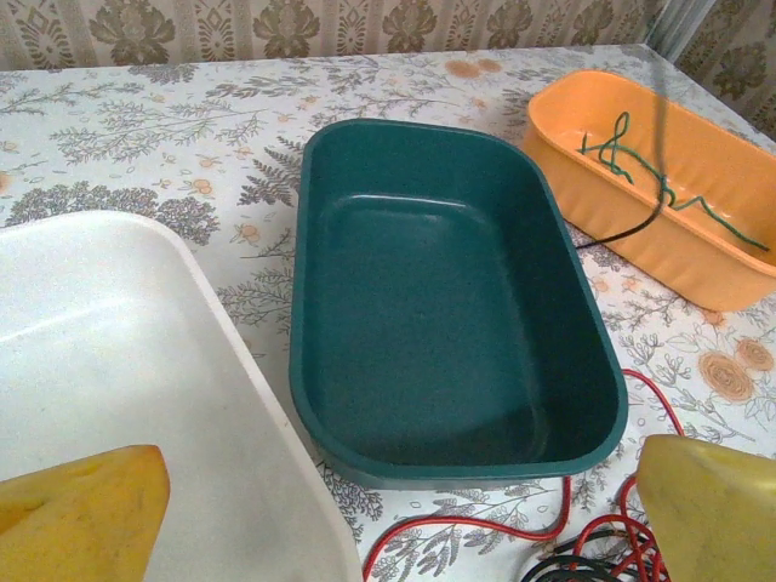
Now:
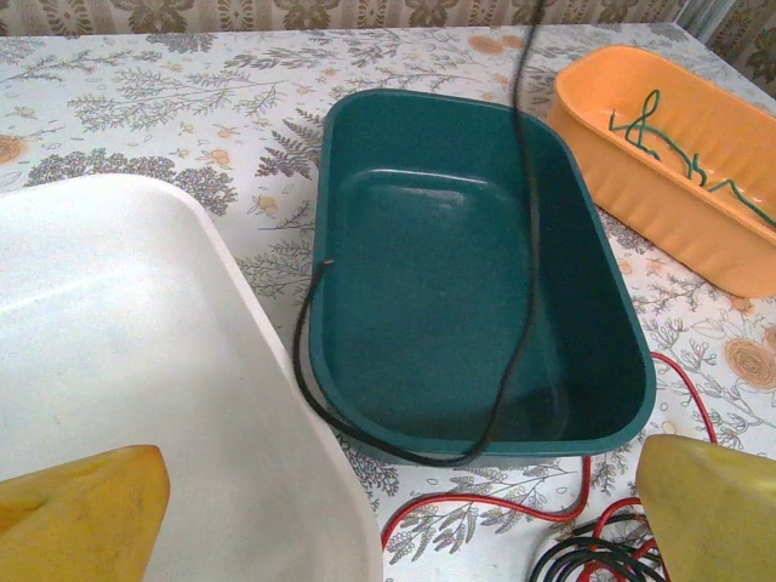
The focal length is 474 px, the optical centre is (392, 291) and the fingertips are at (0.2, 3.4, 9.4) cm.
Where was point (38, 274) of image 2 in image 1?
[24, 307]
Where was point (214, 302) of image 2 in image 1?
[194, 331]
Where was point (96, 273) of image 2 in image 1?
[80, 306]
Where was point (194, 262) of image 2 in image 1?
[175, 293]
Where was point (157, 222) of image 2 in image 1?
[137, 256]
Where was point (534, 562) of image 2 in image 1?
[517, 581]
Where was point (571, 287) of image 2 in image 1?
[547, 307]
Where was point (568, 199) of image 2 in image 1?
[541, 221]
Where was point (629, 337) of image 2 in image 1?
[602, 356]
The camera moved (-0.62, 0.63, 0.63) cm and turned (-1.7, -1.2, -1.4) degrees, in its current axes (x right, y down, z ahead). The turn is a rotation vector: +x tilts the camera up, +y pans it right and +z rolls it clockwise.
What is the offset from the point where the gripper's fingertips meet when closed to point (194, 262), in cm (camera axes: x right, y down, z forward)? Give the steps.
Match in image 1: (175, 293)
Lens distortion: small
With the camera's turn undone = (175, 293) rotated by (1.7, 1.2, 1.4) degrees = (187, 274)
Parallax in y = 274 - 262 = 12 px
Pixels from centre = 274 - 291 = -17 px
Depth = (focal length * move down - pixels from centre * move ahead) / parallax = (474 * 0.63 - (-17) * 0.63) / 12 = (298.62 - (-10.71)) / 12 = 309.33 / 12 = 25.8 cm
Right of the camera = (x - centre x) * depth / focal length = (194 - 392) * 25.8 / 474 = -10.8 cm
Down from the camera = (y - centre y) * depth / focal length = (262 - 291) * 25.8 / 474 = -1.6 cm
Offset = (right, down, depth) - fingertips = (-10.8, -1.6, 25.8) - (0.2, 3.4, 9.4) = (-11.0, -5.0, 16.4) cm
If I closed now, would that point be between the fingertips? no
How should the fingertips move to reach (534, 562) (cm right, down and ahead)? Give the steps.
Match in image 1: (517, 581)
Lens distortion: small
With the camera's turn undone = (517, 581) rotated by (1.7, 1.2, 1.4) degrees = (518, 567)
Parallax in x = 518 - 534 = -16 px
Pixels from centre = 518 - 392 = 126 px
Depth = (focal length * move right - pixels from centre * move ahead) / parallax = (474 * (-0.62) - 126 * 0.63) / (-16) = (-293.88 - 79.38) / (-16) = -373.26 / (-16) = 23.3 cm
Right of the camera ≈ 7.1 cm
Down from the camera ≈ 13.5 cm
Offset = (right, down, depth) - fingertips = (7.1, 13.5, 23.3) - (0.2, 3.4, 9.4) = (6.9, 10.1, 13.9) cm
If I closed now, would that point be between the fingertips? no
